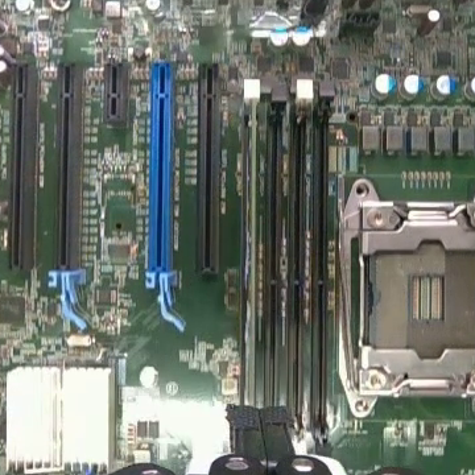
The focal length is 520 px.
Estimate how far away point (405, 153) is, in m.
0.233
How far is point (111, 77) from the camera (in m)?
0.226
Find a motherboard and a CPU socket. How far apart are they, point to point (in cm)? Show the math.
Motherboard: at (322, 188), depth ≈ 23.2 cm
CPU socket: at (432, 326), depth ≈ 22.8 cm
Difference across the image ≈ 7.8 cm
Depth difference = 23.2 - 22.8 = 0.4 cm
Total distance = √(difference across the image² + depth difference²) = √(7.8² + 0.4²) = 7.8 cm
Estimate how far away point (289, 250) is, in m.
0.231
